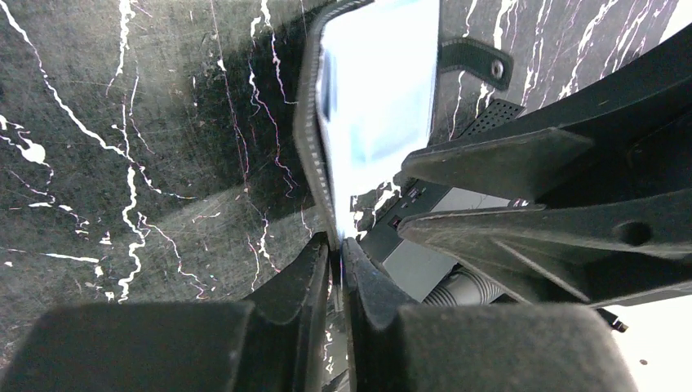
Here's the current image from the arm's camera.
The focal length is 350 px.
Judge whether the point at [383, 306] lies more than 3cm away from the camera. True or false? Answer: true
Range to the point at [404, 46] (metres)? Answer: Roughly 0.183m from the viewpoint.
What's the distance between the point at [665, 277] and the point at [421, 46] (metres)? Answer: approx 0.147m
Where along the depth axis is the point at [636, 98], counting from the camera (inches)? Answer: The camera is 4.9in from the point at [636, 98].
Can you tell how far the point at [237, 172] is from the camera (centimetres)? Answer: Maybe 16.4cm.
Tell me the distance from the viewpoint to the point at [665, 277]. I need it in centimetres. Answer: I'd estimate 11.9cm.
